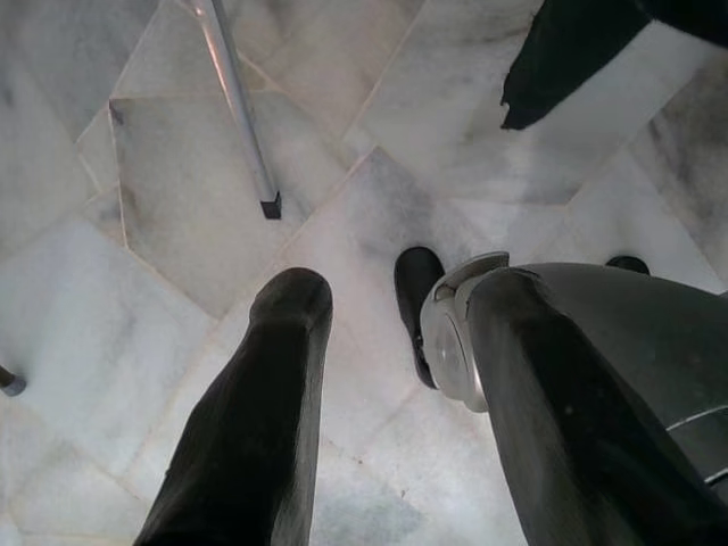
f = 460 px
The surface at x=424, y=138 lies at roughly 599 millimeters from the camera.
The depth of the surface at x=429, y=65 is 592 millimeters.
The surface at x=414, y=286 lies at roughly 577 millimeters from the camera.
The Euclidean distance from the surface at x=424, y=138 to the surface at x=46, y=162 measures 516 millimeters.
